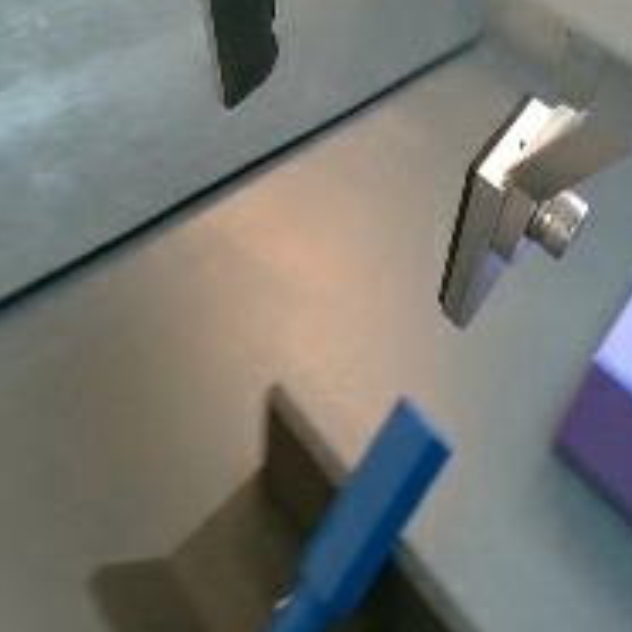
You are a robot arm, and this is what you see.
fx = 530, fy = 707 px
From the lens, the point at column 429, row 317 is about 12.7 inches away.
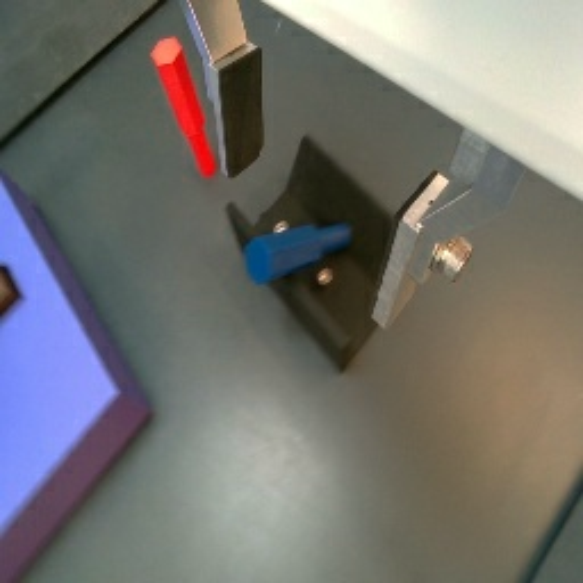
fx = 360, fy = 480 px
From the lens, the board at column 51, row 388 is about 9.3 inches away.
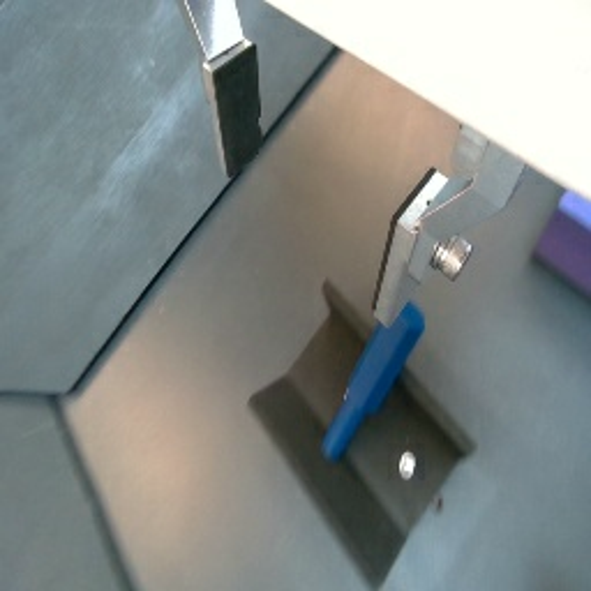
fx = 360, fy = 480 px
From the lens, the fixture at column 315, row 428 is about 10.3 inches away.
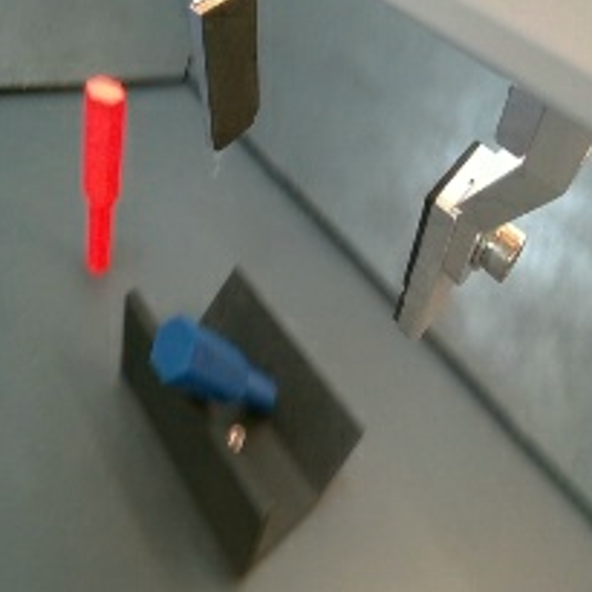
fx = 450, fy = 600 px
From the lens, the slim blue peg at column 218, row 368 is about 8.3 inches away.
